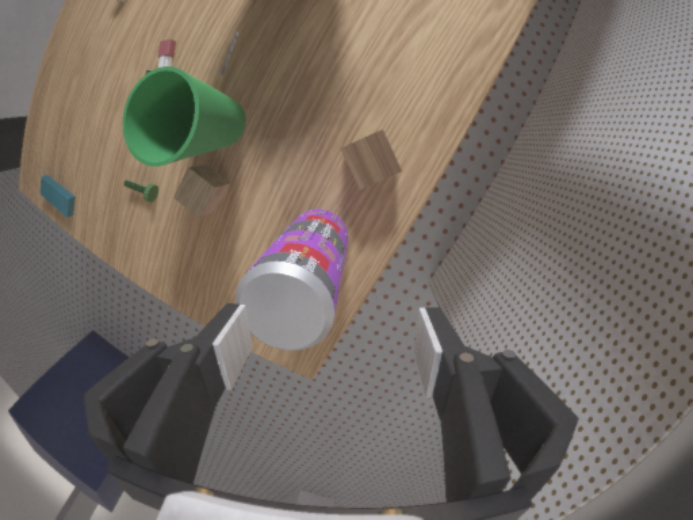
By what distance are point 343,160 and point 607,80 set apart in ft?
2.264

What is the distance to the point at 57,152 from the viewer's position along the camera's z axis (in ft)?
0.806

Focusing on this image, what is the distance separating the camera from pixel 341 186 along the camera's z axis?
0.825ft

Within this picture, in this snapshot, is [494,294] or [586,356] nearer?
[586,356]

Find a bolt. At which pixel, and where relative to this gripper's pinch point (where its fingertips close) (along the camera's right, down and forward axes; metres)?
(149, 191), offset (-0.189, -0.098, 0.122)

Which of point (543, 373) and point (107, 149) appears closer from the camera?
point (107, 149)

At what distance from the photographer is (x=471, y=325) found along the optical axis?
0.606 meters

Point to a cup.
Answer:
[172,114]

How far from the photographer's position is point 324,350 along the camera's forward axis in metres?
0.316

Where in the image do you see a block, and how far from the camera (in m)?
(371, 159), 0.209 m

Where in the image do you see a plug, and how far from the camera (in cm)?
(167, 52), 19.8 cm

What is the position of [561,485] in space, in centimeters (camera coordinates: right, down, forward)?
(26.2, 27.5, 21.8)

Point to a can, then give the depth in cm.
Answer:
(297, 283), 13.8 cm

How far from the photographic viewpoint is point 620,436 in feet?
0.610

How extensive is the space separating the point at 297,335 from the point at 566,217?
54.5 cm

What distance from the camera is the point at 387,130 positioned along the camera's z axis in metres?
0.232

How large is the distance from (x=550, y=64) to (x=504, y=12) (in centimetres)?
80.1

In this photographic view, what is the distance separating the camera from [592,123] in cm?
43.2

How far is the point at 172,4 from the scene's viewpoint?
18.6cm

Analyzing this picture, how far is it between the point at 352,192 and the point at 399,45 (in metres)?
0.139

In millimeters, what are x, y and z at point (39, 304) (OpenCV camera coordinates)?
(-2004, 288, 1179)

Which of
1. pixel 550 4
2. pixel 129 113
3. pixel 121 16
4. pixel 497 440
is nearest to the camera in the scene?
pixel 497 440
